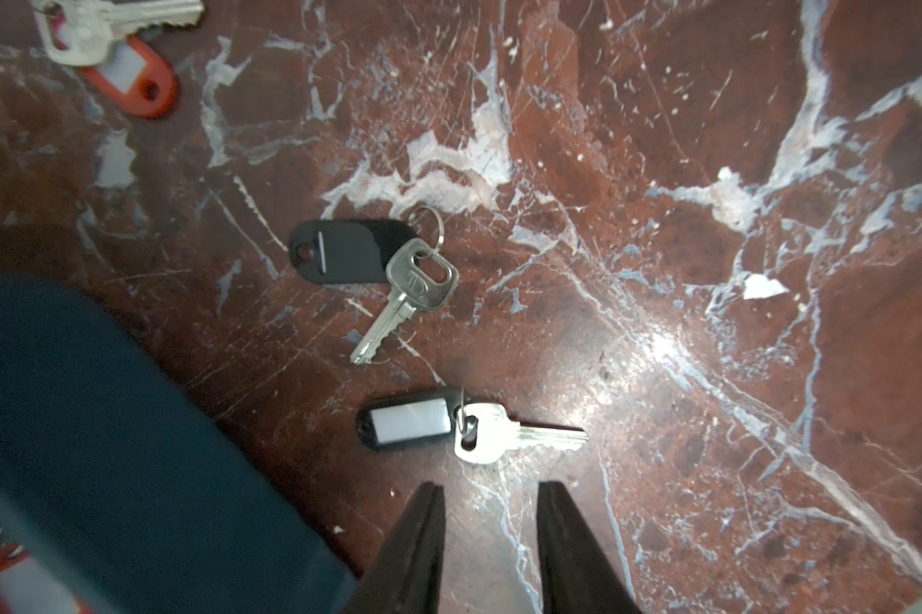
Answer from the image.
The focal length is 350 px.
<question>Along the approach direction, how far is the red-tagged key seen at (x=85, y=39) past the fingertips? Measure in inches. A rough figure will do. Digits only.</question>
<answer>3</answer>
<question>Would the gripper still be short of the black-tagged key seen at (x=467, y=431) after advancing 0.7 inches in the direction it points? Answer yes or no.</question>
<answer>Yes.</answer>
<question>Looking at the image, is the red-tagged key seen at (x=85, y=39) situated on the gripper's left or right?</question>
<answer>left</answer>
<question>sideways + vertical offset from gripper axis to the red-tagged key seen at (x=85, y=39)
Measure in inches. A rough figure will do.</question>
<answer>5 to the left, 4 up</answer>
